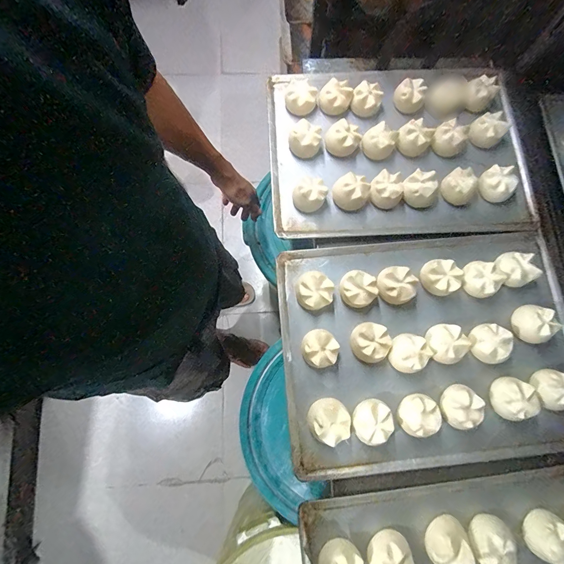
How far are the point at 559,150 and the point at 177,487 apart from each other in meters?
1.442

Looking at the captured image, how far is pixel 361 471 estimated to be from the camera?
0.452 m

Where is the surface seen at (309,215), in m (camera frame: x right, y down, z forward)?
(0.047, -0.110, 0.526)

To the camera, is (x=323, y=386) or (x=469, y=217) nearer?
(x=323, y=386)

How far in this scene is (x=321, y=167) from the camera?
0.546 m

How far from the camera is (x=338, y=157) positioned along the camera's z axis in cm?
55.3

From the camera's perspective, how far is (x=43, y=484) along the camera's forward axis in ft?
3.584

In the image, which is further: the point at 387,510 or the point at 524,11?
the point at 524,11

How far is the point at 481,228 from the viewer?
525 millimetres

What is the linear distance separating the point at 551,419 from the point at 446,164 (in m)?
0.427

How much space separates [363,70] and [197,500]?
137.1 centimetres

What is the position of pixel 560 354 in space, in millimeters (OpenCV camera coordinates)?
(435, 113, 486)

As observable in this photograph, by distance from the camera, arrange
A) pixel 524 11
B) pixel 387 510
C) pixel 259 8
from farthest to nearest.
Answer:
pixel 259 8
pixel 524 11
pixel 387 510

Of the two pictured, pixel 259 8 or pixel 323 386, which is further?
pixel 259 8

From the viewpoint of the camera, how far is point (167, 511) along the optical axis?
113.2cm

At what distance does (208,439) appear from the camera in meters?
1.201

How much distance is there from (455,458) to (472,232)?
1.143ft

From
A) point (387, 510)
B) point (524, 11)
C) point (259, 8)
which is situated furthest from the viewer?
point (259, 8)

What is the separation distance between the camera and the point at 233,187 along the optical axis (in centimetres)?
61.5

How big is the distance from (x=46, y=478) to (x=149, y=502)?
342mm

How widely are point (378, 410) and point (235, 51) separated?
189.0 centimetres

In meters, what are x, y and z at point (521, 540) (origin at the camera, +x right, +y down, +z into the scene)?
(0.324, 0.347, 0.428)

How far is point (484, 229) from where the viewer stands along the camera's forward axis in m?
0.525
